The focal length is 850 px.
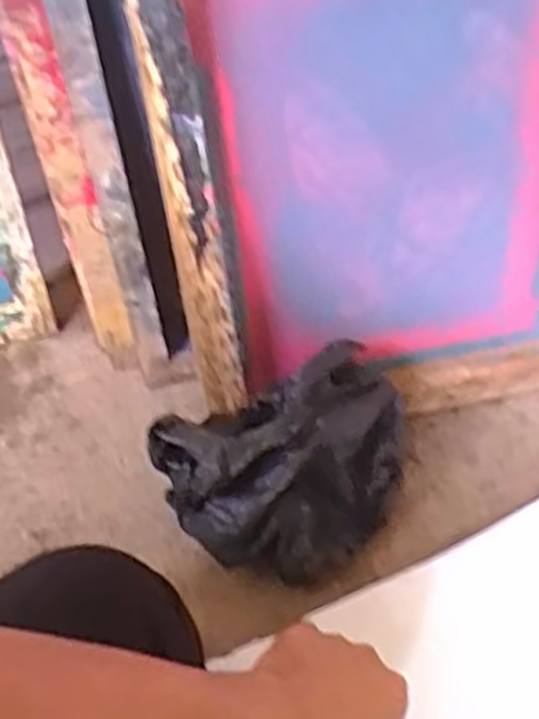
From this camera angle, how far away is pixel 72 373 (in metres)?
0.857

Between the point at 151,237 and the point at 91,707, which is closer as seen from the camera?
the point at 91,707

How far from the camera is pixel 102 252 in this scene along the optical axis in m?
0.755

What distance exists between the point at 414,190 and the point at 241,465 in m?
0.258

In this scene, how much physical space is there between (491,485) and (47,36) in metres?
0.504

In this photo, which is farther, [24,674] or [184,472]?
[184,472]

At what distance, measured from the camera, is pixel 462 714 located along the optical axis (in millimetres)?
611

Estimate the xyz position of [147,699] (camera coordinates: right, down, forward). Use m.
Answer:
(-0.060, 0.168, 0.424)

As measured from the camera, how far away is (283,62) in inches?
23.05

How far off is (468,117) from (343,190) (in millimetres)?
109

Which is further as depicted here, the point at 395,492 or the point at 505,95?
the point at 395,492

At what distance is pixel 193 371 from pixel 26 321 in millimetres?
181

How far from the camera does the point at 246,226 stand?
673 millimetres

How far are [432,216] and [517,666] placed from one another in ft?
1.172

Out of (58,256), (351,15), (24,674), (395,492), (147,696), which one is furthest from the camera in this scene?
(58,256)

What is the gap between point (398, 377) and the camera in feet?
2.539

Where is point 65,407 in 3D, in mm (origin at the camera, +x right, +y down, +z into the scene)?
(-197, 47, 833)

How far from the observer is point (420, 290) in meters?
0.735

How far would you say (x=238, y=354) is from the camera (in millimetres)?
707

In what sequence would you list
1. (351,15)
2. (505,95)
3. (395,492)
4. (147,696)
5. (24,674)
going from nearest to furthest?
1. (24,674)
2. (147,696)
3. (351,15)
4. (505,95)
5. (395,492)

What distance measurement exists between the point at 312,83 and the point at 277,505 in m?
0.313

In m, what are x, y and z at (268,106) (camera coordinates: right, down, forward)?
(0.000, -0.180, 0.608)

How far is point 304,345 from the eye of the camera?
751 millimetres
